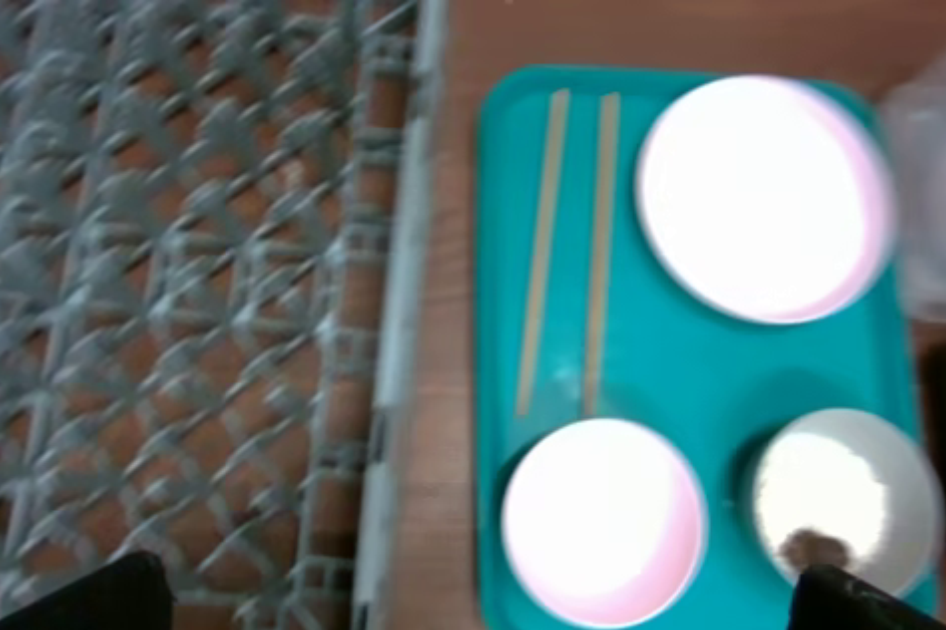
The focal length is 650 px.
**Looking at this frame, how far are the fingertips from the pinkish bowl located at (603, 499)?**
338 mm.

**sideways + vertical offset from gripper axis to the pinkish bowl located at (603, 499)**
The gripper should go 78 mm to the right and 193 mm down.

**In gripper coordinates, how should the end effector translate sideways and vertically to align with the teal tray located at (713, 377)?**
To line the gripper up with the teal tray located at (713, 377) in its own frame, it should move 159 mm to the right and 136 mm down.

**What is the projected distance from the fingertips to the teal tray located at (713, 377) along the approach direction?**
Still 328 mm.

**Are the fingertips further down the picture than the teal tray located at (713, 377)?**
Yes.

